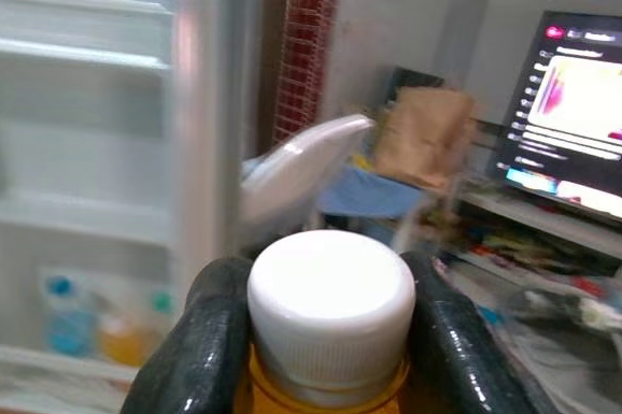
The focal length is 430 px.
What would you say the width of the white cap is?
0.026 m

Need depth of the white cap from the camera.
Looks like 0.068 m.

